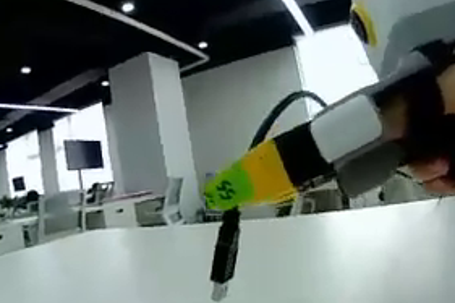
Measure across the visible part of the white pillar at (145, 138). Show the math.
Real span ≈ 98.8 cm
Edge pixels: (115, 144), (188, 131)
Apparent span = √((188 − 115)² + (144 − 131)²) = 74 px
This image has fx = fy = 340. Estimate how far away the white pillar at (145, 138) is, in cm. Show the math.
Depth = focal length × real span ÷ apparent span = 340 × 98.8 ÷ 74 = 453.9 cm
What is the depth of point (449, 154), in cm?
13.9
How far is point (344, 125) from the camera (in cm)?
13.3
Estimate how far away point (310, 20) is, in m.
4.066
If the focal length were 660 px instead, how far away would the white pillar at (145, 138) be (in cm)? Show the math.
Depth = focal length × real span ÷ apparent span = 660 × 98.8 ÷ 74 = 881.2 cm
